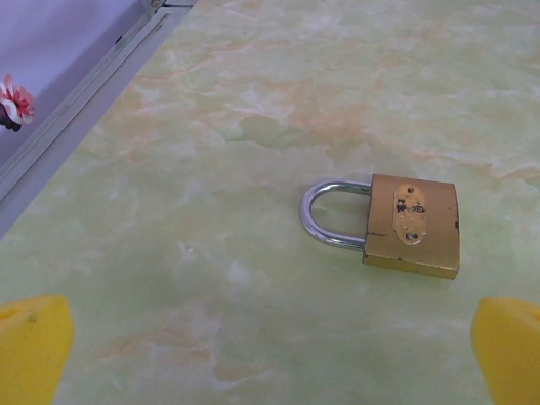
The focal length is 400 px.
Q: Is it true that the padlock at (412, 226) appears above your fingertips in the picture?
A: Yes.
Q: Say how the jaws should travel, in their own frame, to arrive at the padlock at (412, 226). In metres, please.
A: Right: 0.06m, down: 0.04m, forward: 0.07m.
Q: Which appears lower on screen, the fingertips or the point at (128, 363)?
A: The point at (128, 363).
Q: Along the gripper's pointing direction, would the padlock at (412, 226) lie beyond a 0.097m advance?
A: No.
